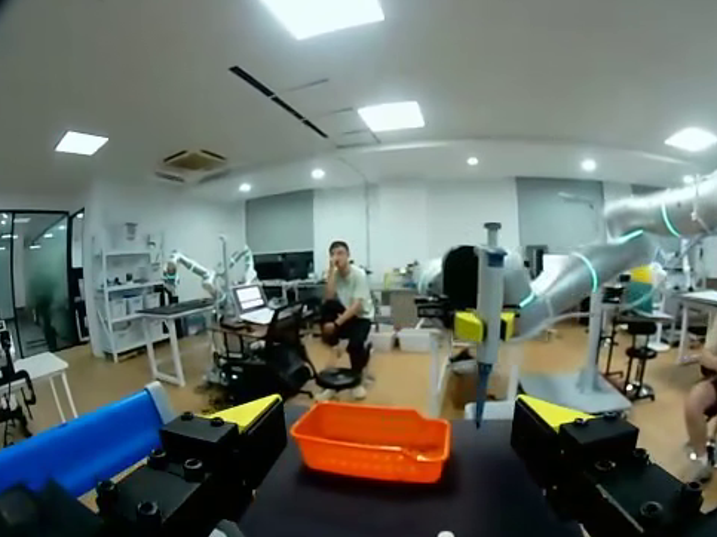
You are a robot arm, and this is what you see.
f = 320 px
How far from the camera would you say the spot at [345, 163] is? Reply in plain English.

Approximately 443cm.

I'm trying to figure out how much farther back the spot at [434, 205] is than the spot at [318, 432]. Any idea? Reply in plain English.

Around 460cm, I think.

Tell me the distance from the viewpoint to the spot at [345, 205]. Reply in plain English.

It's 573cm away.

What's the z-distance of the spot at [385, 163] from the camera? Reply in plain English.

Somewhere near 443cm.

